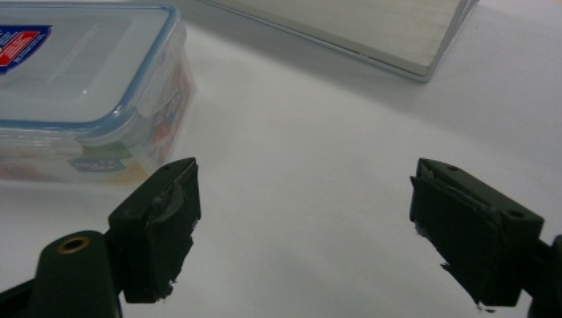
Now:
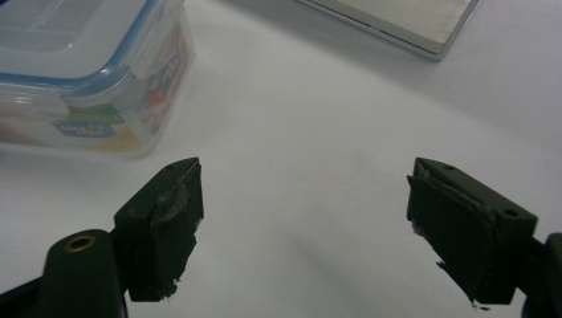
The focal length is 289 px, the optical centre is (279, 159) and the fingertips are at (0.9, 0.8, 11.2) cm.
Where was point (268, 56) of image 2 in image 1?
[264, 86]
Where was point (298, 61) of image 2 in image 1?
[293, 89]
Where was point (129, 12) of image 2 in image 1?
[135, 59]
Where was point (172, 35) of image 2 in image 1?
[174, 74]
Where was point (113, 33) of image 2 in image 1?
[122, 78]
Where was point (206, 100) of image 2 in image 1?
[206, 130]
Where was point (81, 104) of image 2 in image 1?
[94, 143]
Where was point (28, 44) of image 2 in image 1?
[49, 93]
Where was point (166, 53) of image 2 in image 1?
[169, 91]
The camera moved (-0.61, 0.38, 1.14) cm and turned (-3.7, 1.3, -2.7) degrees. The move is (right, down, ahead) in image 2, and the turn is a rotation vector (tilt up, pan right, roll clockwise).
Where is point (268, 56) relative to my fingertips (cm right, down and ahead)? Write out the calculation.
Same point in image 1: (264, 86)
Lens distortion: small
Corrected for the turn = (264, 86) rotated by (3.7, -1.3, 2.7) degrees = (261, 65)
Disparity in y = 65 - 56 = 9 px, too small to triangulate
Estimated depth ≈ 22.7 cm
Right of the camera = (x - centre x) × depth / focal length = (268 - 279) × 22.7 / 289 = -0.9 cm
Down from the camera = (y - centre y) × depth / focal length = (56 - 159) × 22.7 / 289 = -8.1 cm
Offset = (right, down, depth) - fingertips = (-0.9, -8.1, 22.7) - (0.9, 0.8, 11.2) = (-1.8, -8.9, 11.5) cm
Between the fingers? no
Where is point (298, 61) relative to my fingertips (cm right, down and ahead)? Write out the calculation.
Same point in image 1: (293, 89)
Lens distortion: small
Corrected for the turn = (293, 89) rotated by (3.7, -1.3, 2.7) degrees = (290, 70)
Disparity in y = 70 - 61 = 9 px, too small to triangulate
Estimated depth ≈ 22.5 cm
Right of the camera = (x - centre x) × depth / focal length = (298 - 279) × 22.5 / 289 = 1.5 cm
Down from the camera = (y - centre y) × depth / focal length = (61 - 159) × 22.5 / 289 = -7.6 cm
Offset = (right, down, depth) - fingertips = (1.5, -7.6, 22.5) - (0.9, 0.8, 11.2) = (0.6, -8.4, 11.3) cm
Between the fingers? no
